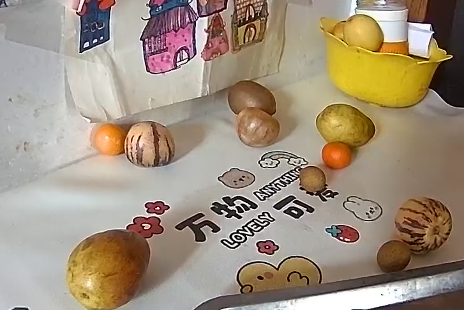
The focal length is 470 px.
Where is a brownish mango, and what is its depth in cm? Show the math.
Pixel: (108, 270)
Endpoints: (85, 309), (125, 230)
Size in the image = √((125 − 85)² + (309 − 230)²) = 89 px
Actual size ≈ 6.2 cm
Distance = focal length × actual size ÷ size in the image = 470 × 6.2 ÷ 89 = 32.7 cm
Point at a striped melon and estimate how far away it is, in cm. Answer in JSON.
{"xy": [424, 225], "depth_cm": 37.7}
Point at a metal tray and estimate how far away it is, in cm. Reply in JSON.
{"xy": [312, 305], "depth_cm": 32.2}
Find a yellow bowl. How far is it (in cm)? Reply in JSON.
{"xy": [382, 71], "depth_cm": 62.7}
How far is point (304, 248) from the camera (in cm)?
40.4
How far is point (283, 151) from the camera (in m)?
0.551
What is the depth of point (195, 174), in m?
0.495
